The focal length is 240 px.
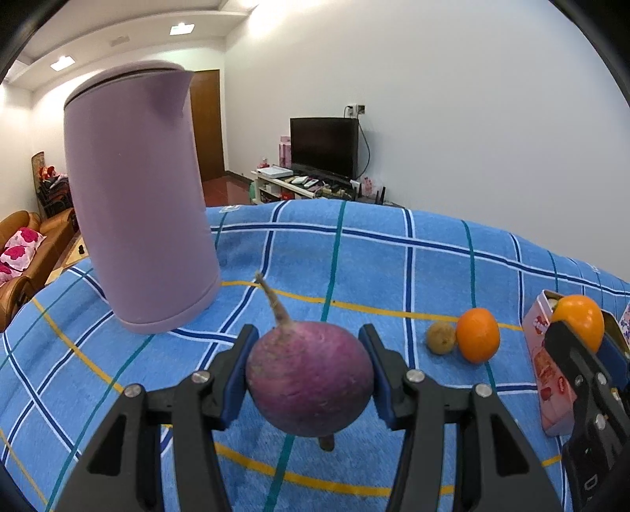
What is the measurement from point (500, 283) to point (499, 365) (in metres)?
0.10

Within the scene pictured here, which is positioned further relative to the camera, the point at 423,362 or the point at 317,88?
the point at 317,88

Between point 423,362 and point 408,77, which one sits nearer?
point 423,362

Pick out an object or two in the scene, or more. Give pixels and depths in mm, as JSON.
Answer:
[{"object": "purple turnip", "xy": [310, 375], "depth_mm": 71}, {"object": "blue checked cloth", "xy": [355, 251], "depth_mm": 249}, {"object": "tall lilac kettle", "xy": [137, 204], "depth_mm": 141}, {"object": "small brown fruit", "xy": [441, 338], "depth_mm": 171}]

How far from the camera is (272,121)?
92.95 inches

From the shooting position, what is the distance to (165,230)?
0.17m

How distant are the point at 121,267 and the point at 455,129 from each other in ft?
4.85

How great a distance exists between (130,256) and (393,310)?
0.786 feet

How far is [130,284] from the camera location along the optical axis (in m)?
0.16

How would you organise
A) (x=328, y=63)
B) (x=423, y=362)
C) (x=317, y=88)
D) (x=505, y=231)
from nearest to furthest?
(x=423, y=362), (x=505, y=231), (x=328, y=63), (x=317, y=88)

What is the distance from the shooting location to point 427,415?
57mm

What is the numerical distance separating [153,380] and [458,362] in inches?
9.90

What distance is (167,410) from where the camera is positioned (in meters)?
0.06

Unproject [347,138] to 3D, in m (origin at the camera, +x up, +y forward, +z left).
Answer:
(0.904, 1.465, -0.270)

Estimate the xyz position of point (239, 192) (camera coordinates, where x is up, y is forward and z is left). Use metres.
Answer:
(1.114, 3.240, 0.998)

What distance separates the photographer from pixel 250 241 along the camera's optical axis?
0.28m

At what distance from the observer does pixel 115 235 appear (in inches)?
5.56

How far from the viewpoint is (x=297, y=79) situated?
179.0 centimetres
